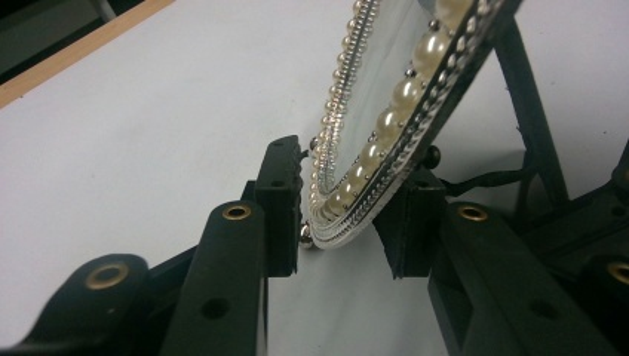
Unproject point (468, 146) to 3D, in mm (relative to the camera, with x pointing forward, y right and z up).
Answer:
(178, 85, 18)

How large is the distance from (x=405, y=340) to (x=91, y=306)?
0.354ft

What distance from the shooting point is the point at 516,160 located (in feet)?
0.550

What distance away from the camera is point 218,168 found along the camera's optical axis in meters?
0.191

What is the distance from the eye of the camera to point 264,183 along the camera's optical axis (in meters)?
0.086

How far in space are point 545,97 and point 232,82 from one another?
0.213 metres

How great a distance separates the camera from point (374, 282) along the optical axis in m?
0.138

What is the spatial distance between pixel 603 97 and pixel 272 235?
218mm

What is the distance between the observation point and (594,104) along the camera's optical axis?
18.5cm

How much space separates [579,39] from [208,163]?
0.884 feet

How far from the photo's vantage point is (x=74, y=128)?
0.237 m

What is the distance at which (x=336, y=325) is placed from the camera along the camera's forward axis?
12.9 centimetres

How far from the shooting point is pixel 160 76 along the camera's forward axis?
267 millimetres

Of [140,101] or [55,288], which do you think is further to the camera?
[140,101]

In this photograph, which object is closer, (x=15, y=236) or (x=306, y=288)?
(x=306, y=288)

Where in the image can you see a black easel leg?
[531, 111]

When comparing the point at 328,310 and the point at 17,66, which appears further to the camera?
the point at 17,66

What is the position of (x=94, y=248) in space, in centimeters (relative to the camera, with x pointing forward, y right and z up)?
(16.7, -11.5, -3.7)
